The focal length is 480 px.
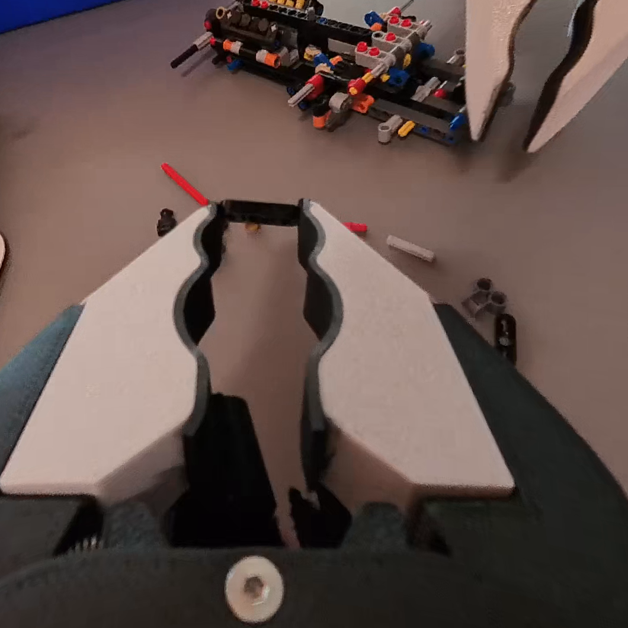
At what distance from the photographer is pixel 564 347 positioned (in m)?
0.207

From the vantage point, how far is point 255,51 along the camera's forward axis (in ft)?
0.970

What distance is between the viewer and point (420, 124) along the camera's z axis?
0.258 meters

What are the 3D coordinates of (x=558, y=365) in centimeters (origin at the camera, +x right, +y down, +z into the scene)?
(9.4, 1.8, 20.4)

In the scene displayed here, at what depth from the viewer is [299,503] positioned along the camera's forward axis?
188 millimetres

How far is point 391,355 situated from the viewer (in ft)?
0.282

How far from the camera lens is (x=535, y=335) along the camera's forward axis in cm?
21.0

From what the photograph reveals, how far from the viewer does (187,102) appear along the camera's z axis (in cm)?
30.9

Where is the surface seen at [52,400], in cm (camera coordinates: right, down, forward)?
(-4.1, 1.3, 7.2)

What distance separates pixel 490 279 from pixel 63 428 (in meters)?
0.195

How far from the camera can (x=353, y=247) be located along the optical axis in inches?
4.42

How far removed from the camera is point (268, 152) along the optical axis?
27.7 cm

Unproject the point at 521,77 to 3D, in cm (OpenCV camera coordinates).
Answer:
(12.0, -14.1, 28.2)
